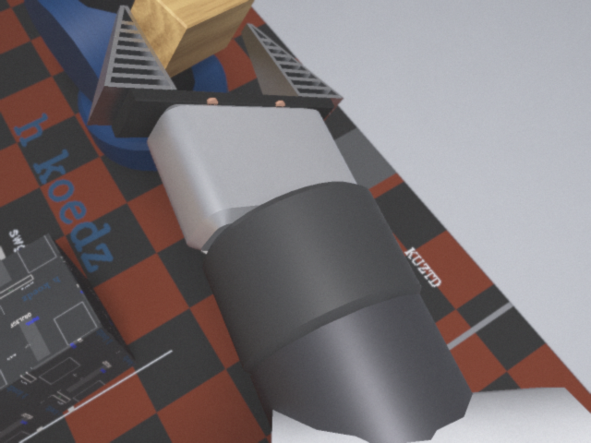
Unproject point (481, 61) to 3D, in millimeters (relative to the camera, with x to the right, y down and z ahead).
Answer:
(406, -350, 1322)

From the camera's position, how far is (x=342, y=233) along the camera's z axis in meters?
0.198

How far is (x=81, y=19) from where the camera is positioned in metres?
0.354

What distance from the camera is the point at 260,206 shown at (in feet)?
0.668

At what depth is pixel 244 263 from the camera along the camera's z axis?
0.200m

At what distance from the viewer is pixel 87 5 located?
1.164ft

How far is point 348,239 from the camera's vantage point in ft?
0.649

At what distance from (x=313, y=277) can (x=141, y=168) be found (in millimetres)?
303

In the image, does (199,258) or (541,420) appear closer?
(541,420)

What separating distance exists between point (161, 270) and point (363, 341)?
269 mm

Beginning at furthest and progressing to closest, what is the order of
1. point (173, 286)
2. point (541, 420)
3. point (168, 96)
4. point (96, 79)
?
point (173, 286)
point (96, 79)
point (168, 96)
point (541, 420)

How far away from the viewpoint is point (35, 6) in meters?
0.370

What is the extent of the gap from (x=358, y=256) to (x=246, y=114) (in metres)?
0.078

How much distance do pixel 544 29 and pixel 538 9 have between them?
6.1 cm

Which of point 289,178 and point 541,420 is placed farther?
point 289,178

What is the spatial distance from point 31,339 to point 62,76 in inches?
10.76

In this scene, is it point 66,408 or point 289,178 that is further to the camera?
point 66,408

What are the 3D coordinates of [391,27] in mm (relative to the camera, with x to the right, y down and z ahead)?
(217, -442, 1378)

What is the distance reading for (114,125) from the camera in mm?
228

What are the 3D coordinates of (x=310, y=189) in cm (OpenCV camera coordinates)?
(0.5, -1.1, 20.3)

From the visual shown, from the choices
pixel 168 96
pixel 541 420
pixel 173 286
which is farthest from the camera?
pixel 173 286

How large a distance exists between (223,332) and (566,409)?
25.8 cm

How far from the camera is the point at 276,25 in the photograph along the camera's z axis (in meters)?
1.391
